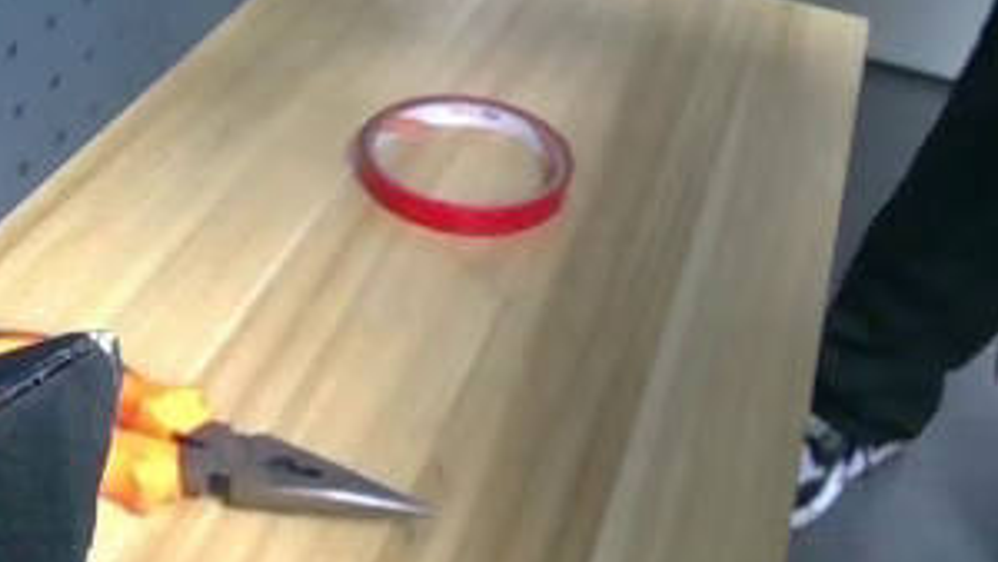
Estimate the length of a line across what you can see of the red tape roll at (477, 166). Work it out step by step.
True size: about 8.6 cm
Endpoints: (357, 166), (573, 166)
Size in the image = 573 - 357 = 216 px
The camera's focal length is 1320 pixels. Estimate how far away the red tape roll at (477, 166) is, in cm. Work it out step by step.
Distance from the camera = focal length * true size / size in the image = 1320 * 8.6 / 216 = 52.6 cm
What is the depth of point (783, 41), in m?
0.646
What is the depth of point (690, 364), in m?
0.439
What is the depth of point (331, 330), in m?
0.430
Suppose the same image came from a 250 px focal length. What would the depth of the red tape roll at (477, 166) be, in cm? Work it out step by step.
Distance from the camera = focal length * true size / size in the image = 250 * 8.6 / 216 = 10.0 cm
